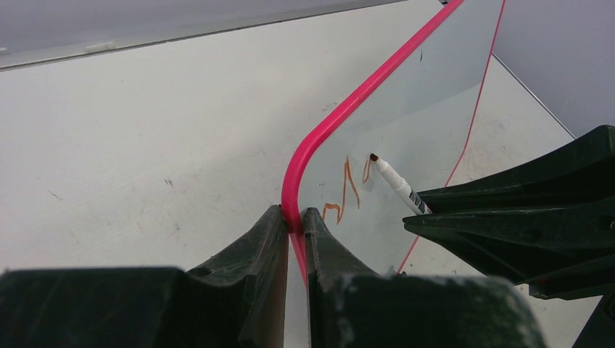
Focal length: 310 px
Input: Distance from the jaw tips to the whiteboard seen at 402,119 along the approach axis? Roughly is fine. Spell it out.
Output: Eight centimetres.
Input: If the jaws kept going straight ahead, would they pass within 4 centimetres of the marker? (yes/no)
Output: No.
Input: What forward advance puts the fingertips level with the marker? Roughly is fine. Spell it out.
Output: Four centimetres.
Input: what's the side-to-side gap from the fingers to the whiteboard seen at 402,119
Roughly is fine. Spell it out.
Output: Seven centimetres to the right.
